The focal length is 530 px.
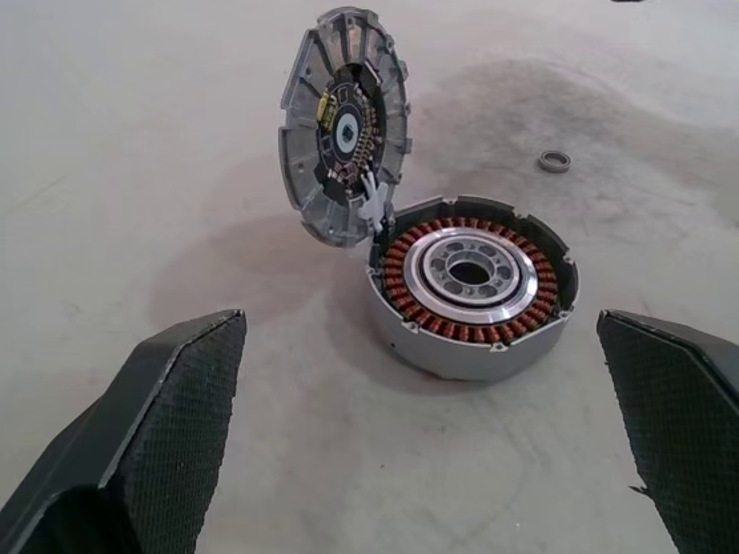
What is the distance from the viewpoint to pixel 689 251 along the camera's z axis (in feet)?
0.904

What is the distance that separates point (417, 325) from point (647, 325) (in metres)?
0.116

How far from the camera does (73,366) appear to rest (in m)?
0.219

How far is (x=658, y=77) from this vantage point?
0.419 m

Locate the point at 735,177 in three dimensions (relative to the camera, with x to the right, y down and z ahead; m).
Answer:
(0.233, -0.063, 0.327)

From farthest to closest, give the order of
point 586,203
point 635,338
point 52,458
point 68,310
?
point 586,203 > point 68,310 > point 635,338 > point 52,458

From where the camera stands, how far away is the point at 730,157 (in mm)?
343

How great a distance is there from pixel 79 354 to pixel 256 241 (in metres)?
0.096

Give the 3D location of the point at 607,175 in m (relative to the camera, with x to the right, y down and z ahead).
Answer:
(0.148, -0.063, 0.322)

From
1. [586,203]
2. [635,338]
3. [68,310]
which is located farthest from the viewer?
[586,203]

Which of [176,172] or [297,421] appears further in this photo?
[176,172]

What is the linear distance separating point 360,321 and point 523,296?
0.237 ft

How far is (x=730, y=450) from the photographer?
0.212ft

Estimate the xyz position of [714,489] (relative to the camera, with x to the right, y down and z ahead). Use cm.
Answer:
(4.6, 2.8, 6.7)

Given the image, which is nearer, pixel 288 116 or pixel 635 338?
pixel 635 338

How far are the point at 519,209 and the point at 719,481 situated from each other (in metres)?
0.242

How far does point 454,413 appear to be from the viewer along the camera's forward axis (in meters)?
0.206

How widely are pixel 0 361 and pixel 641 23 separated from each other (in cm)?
56.7

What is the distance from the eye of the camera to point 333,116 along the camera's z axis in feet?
0.636

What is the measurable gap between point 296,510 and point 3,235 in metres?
0.216

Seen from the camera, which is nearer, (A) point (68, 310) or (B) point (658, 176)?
(A) point (68, 310)

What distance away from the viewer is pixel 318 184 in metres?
0.189

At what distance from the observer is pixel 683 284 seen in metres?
0.258
